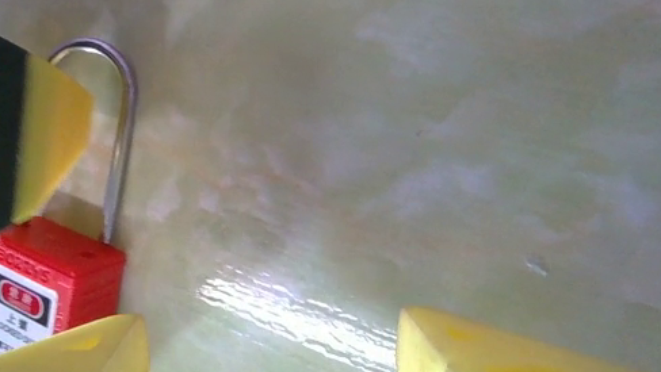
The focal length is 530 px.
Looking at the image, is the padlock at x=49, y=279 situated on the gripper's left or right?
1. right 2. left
2. left
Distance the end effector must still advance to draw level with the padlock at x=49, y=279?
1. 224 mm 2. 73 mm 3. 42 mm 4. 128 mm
3. 42 mm
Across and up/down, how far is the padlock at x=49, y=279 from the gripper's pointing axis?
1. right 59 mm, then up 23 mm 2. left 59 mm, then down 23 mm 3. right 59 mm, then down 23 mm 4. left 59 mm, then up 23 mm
2. left 59 mm, then down 23 mm
